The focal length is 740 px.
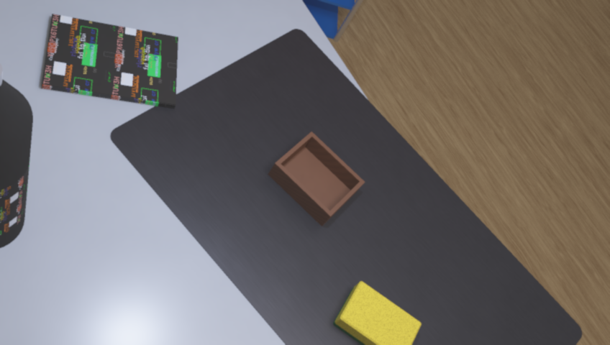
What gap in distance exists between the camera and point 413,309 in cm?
105.6

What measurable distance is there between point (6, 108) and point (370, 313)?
21.13 inches

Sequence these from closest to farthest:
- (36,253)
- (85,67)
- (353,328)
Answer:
(36,253) → (353,328) → (85,67)

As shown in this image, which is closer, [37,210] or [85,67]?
[37,210]

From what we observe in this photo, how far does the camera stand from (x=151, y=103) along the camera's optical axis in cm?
106.4

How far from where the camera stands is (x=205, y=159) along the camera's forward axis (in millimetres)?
1056

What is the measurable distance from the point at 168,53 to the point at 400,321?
0.516 meters

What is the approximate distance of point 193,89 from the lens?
1.107 metres

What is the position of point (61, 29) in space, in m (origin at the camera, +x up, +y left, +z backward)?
(0.206, 0.349, -1.066)

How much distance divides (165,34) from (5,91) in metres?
0.464

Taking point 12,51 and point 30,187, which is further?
point 12,51

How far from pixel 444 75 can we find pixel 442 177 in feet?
1.237

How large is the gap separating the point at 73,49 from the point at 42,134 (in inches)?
5.62

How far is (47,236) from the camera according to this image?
3.034 feet

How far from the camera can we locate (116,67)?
1.067 metres

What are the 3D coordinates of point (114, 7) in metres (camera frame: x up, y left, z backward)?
(0.251, 0.290, -1.131)

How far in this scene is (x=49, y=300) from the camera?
0.888 meters

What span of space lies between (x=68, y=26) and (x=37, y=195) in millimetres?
271

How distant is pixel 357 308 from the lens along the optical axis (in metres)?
0.992

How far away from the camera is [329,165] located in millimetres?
1111

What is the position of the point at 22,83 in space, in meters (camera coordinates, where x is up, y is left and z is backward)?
(0.121, 0.386, -1.014)

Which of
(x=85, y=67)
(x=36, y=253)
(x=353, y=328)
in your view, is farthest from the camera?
(x=85, y=67)

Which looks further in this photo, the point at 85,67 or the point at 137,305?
the point at 85,67
